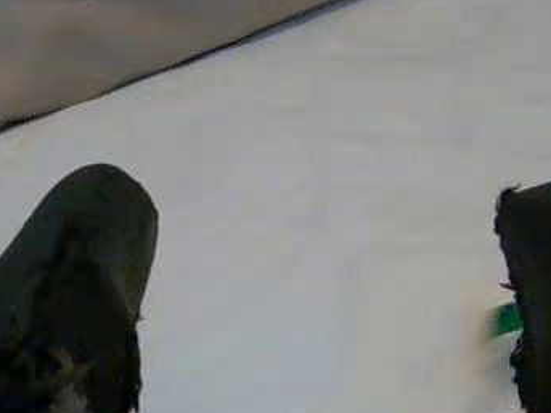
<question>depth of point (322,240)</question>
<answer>37.8 centimetres</answer>
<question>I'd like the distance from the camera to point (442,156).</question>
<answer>42.6 centimetres</answer>
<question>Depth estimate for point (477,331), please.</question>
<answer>32.0 centimetres</answer>
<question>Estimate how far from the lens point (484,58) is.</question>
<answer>51.8 centimetres</answer>
